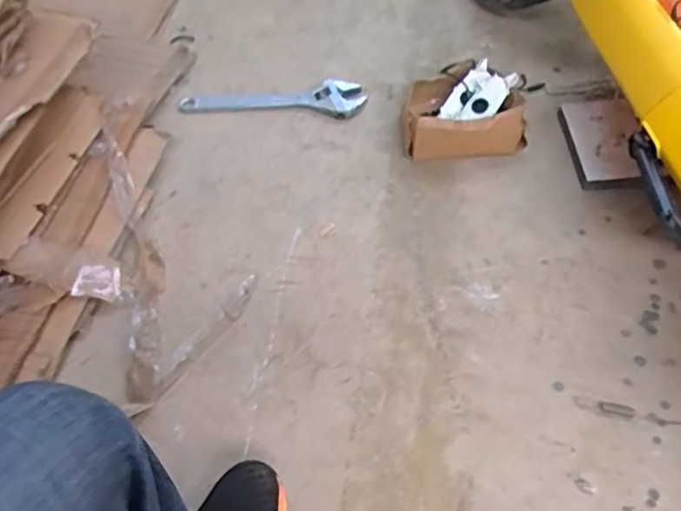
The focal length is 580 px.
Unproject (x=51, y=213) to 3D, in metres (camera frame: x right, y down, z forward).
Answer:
(-0.455, -0.066, 0.909)

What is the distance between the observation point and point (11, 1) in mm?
816

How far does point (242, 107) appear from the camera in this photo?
1.086m

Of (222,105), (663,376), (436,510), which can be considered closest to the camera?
(436,510)

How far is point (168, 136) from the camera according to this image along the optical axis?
3.373ft

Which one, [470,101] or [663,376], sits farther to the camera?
[470,101]

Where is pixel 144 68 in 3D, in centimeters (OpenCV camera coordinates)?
(-40.4, -38.5, 119.0)

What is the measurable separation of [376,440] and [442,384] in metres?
0.118

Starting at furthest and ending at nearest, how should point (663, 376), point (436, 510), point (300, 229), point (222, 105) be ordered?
point (222, 105), point (300, 229), point (663, 376), point (436, 510)

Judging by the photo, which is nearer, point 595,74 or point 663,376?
point 663,376

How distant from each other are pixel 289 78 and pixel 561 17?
590 millimetres

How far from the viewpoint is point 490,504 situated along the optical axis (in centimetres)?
70.2

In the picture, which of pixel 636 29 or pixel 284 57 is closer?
pixel 636 29

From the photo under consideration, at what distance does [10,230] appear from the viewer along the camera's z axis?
0.839 m

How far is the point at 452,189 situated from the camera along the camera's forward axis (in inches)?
38.24

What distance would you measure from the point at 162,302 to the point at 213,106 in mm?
418

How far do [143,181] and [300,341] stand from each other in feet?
1.264

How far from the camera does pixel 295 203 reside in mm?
979

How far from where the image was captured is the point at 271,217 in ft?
3.157

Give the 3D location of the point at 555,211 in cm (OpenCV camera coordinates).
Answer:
(34.9, -7.1, 93.7)

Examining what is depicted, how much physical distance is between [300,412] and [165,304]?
0.866ft

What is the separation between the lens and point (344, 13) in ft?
4.085

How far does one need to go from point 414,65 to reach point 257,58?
12.13 inches
